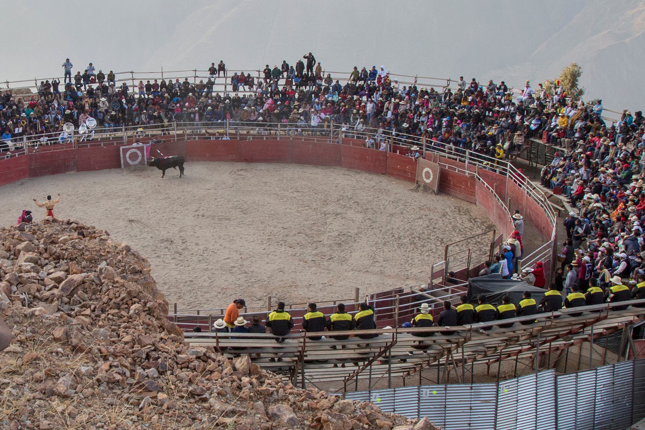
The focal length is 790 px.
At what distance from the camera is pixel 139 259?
41.1 ft

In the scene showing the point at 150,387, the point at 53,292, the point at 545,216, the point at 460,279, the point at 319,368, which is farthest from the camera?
the point at 545,216

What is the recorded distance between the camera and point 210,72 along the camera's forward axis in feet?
126

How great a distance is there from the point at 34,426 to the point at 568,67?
197 feet

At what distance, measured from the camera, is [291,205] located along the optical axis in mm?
28298

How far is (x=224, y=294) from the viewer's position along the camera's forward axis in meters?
19.7

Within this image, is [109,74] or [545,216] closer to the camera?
[545,216]

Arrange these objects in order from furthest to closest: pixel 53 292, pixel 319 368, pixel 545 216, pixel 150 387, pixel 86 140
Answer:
pixel 86 140 → pixel 545 216 → pixel 319 368 → pixel 53 292 → pixel 150 387

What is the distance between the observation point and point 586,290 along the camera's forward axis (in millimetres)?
18556

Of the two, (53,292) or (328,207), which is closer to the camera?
(53,292)

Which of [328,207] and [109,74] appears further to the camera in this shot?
[109,74]

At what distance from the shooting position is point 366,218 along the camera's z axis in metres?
27.2

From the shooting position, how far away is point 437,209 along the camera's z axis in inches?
1125

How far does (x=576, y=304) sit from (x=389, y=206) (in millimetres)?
12751

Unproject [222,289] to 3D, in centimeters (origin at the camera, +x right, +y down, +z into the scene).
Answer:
(-257, 190, 2003)

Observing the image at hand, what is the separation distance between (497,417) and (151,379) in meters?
7.40

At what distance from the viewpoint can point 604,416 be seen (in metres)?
15.1

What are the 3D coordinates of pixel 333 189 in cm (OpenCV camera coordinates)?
(31, -96, 3061)

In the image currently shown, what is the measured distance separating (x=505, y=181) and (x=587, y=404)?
14228 millimetres

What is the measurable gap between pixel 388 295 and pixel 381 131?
16351mm

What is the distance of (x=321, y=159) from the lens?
34.5 metres

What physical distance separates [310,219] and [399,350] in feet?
40.1

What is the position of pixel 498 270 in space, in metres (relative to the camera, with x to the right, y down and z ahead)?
(4.06, 1.33, 20.24)
